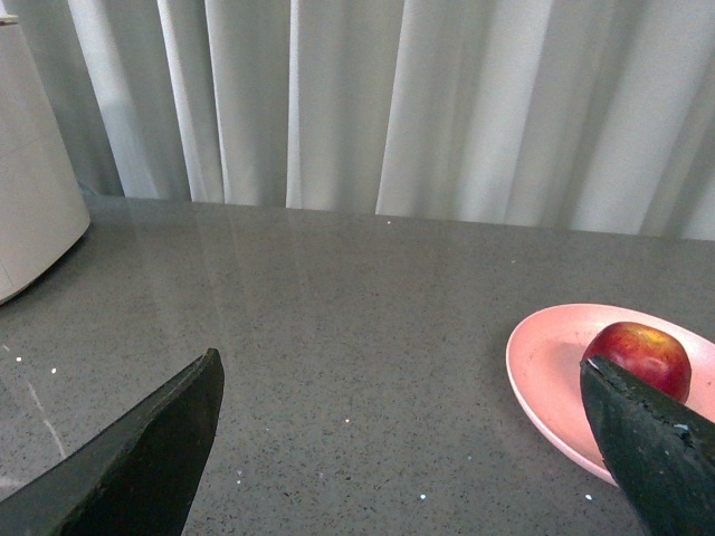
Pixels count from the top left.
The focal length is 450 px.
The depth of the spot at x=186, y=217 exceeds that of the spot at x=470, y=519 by 45.0 cm.
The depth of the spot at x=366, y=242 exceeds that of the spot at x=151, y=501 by 59.8 cm.
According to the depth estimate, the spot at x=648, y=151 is 62.2 cm from the camera.
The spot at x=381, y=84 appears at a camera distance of 64.8 cm.
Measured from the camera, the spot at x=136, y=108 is 70.0 cm away.
